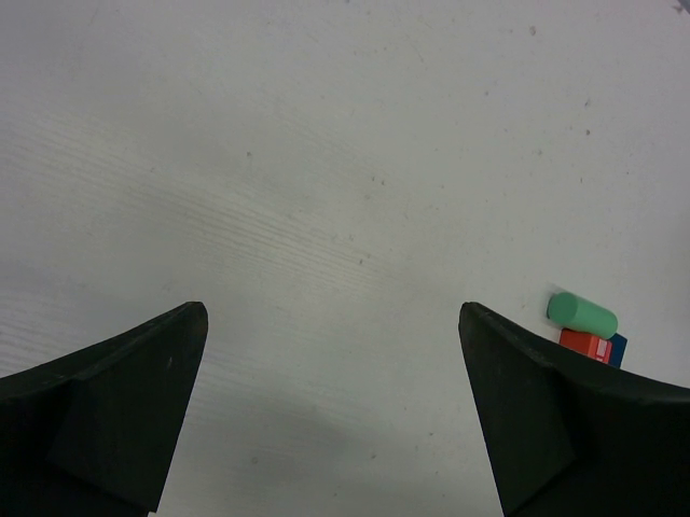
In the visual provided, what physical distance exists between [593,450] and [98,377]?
0.094 metres

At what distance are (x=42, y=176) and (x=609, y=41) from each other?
0.496 metres

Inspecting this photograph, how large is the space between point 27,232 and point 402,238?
0.223 metres

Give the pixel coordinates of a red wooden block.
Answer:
(585,345)

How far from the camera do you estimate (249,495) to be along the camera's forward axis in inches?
10.09

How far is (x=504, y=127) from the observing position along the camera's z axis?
1.156 feet

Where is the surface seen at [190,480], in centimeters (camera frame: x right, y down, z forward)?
(-9.4, 12.7, 24.1)

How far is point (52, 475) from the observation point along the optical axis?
0.073m

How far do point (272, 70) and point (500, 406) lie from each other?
238mm

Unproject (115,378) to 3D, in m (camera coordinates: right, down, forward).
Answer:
(-0.053, 0.026, 0.093)

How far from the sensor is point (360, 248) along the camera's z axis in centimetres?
29.2

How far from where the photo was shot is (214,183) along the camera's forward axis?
0.814 ft

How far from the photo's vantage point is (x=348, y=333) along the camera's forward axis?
0.288 metres

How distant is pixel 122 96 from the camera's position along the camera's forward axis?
0.227 meters

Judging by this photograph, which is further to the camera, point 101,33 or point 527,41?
point 527,41

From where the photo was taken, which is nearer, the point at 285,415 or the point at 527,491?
the point at 527,491

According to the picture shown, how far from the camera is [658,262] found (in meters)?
0.458

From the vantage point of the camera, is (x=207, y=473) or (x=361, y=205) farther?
(x=361, y=205)
